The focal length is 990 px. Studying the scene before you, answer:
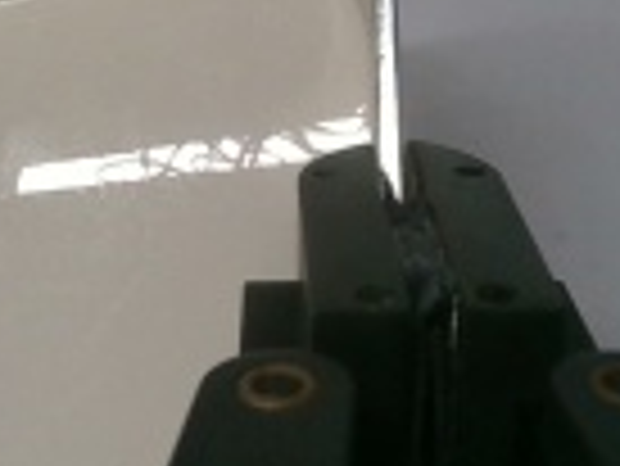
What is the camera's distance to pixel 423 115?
0.499 ft

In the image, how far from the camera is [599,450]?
6.5cm

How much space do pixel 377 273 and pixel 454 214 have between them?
0.041 feet

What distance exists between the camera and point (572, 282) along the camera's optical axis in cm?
13.8

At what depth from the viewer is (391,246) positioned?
88mm

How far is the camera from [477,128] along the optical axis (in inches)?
5.89

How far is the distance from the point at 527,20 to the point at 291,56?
0.04 m

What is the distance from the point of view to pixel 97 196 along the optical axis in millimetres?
166

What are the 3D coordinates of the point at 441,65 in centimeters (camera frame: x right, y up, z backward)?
(2.1, 2.6, -15.3)

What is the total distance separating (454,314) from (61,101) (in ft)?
0.38

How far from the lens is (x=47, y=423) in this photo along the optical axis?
0.518 feet

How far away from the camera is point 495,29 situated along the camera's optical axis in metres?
0.15

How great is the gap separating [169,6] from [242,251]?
49 mm

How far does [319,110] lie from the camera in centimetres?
14.8

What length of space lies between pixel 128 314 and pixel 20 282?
25 millimetres

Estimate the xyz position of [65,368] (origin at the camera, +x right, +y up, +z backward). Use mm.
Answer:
(-39, -22, -160)

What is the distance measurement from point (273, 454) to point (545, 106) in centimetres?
9.5

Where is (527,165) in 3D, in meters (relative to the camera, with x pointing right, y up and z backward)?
(0.032, 0.010, -0.145)
